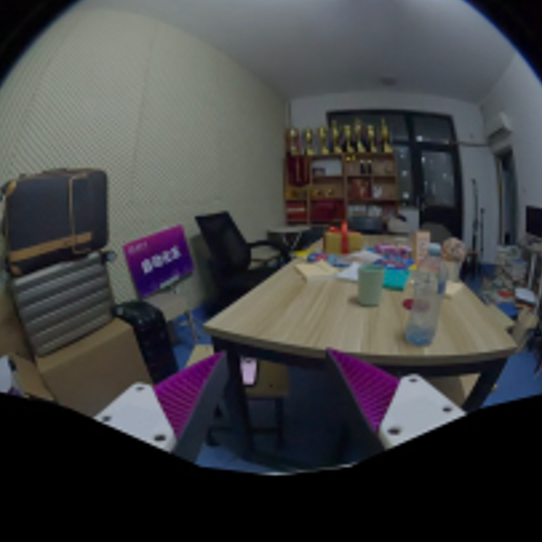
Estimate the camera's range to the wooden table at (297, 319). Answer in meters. It's about 0.609 m away.
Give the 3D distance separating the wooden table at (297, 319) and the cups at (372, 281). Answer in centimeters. Best guess: 24.4 cm.
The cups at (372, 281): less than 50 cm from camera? No
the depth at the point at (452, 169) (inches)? 106.0 in, roughly.
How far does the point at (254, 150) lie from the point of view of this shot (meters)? About 2.742 m from the camera.
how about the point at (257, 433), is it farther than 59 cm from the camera Yes
